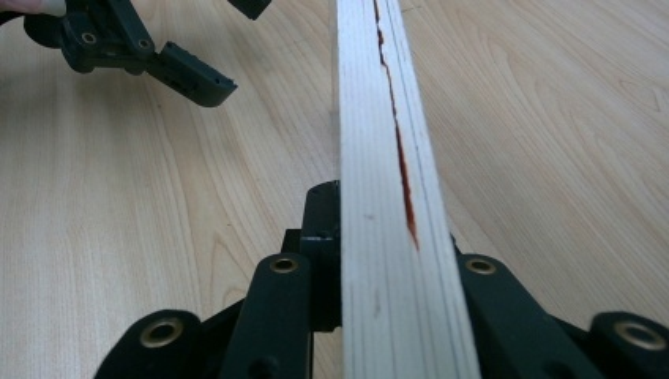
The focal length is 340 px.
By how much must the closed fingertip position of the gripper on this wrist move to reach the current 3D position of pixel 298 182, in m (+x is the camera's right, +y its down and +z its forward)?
(-0.029, -0.011, 0.090)

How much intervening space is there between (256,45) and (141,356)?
0.836ft

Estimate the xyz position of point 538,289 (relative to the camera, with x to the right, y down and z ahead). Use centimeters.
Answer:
(10.1, 4.9, 16.7)

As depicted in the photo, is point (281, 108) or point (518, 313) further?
point (281, 108)

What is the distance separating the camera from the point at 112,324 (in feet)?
0.544

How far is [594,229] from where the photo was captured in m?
0.181

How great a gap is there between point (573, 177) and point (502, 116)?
0.056 meters

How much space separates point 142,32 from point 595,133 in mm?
263

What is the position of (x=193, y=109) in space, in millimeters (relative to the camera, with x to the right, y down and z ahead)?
(-96, -55, 235)

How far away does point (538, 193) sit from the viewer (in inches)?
7.61

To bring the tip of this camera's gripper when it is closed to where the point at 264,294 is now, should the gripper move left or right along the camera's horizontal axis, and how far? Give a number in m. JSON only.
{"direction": "left", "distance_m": 0.022}

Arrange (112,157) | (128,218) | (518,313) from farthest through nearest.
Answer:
(112,157) > (128,218) > (518,313)

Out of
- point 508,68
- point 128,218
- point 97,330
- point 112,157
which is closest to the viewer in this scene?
point 97,330

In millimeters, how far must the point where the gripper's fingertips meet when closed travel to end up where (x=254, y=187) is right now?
105

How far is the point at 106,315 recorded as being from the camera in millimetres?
168

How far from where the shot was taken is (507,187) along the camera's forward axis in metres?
0.196

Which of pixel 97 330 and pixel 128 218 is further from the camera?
pixel 128 218

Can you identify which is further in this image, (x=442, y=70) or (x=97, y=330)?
(x=442, y=70)

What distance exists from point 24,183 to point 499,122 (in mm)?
300

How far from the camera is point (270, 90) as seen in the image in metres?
0.241

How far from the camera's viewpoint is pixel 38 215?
198 mm

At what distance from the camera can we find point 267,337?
5.6 cm

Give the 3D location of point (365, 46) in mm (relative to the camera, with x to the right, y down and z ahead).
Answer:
(9, -42, 100)

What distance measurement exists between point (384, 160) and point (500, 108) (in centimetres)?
18.4

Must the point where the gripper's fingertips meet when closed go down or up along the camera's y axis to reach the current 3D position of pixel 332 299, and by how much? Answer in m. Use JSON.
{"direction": "down", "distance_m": 0.020}

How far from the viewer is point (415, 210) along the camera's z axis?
0.072 m

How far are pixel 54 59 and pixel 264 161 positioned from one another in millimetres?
206
